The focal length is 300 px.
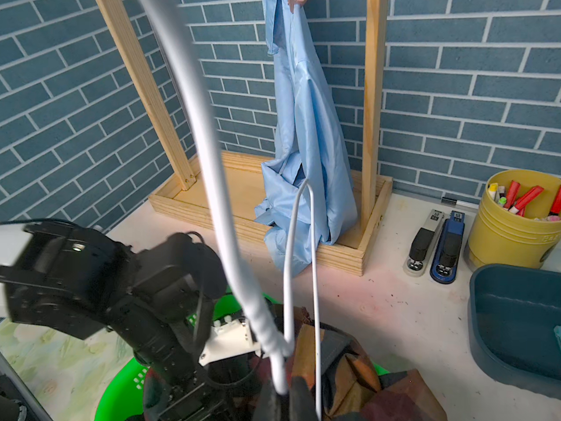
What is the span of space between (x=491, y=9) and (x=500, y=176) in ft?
0.794

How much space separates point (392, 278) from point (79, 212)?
778mm

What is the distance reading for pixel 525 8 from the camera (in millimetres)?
452

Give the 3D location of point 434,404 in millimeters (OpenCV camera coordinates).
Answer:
(154, 182, 292)

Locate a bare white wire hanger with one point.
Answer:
(206,131)

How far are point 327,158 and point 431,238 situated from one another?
0.271m

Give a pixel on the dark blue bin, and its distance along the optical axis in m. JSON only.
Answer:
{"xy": [537, 294], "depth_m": 0.468}

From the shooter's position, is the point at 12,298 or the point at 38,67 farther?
the point at 38,67

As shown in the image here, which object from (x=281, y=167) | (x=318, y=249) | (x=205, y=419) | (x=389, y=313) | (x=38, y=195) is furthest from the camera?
(x=38, y=195)

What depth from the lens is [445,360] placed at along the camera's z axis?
17.42 inches

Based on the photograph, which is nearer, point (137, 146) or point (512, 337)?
point (512, 337)

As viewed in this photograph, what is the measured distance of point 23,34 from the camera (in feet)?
1.987

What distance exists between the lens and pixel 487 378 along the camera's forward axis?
0.418m

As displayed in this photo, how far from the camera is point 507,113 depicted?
1.768ft

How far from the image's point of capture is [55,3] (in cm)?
63.6

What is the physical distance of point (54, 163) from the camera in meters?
0.702

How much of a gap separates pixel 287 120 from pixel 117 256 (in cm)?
43.8

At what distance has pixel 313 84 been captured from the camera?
35.5 centimetres

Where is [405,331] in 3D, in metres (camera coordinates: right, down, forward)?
(0.206, 0.185, 0.482)
